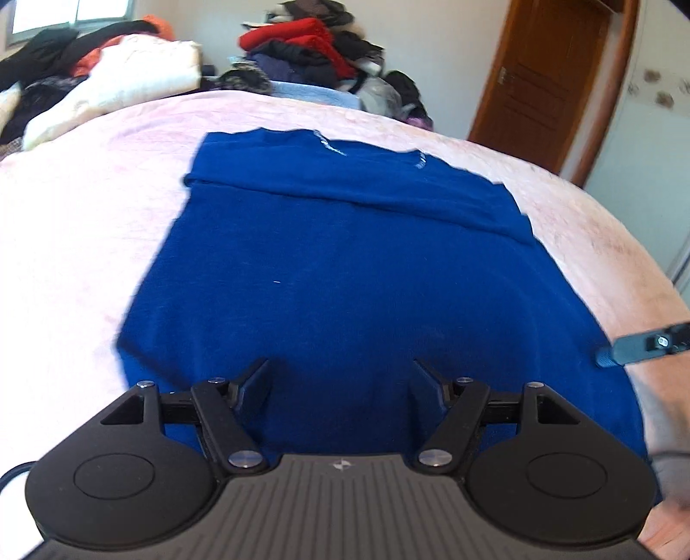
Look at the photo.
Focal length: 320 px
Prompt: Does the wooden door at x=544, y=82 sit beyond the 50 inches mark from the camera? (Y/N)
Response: Y.

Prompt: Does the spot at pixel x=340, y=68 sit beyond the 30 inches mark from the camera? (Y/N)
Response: Y.

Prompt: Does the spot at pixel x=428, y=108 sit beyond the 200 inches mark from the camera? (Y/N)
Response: N.

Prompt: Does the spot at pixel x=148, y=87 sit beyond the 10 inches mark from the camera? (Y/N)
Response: Y.

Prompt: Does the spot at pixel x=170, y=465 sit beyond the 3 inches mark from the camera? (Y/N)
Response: N.

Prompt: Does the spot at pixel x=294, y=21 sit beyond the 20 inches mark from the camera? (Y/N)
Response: Y.

